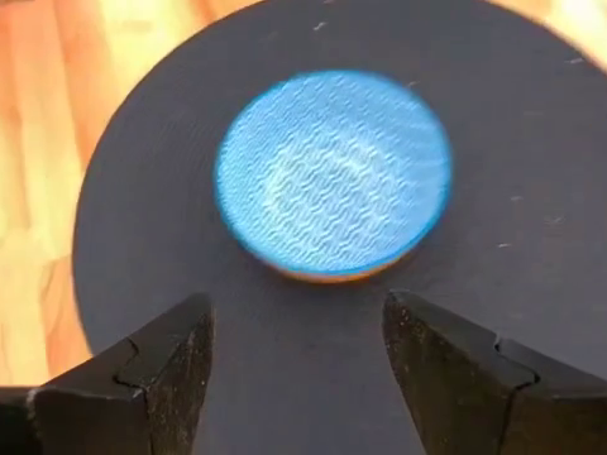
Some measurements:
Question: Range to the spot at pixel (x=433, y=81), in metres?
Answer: 0.299m from the camera.

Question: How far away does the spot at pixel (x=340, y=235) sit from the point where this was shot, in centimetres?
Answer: 20.8cm or so.

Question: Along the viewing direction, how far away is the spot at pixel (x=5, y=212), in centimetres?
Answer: Roughly 28.8cm from the viewpoint.

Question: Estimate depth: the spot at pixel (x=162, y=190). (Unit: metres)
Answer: I'd estimate 0.282m.

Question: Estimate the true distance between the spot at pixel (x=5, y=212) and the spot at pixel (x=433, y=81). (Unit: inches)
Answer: 13.0in

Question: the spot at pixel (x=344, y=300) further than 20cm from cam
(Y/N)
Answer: Y.

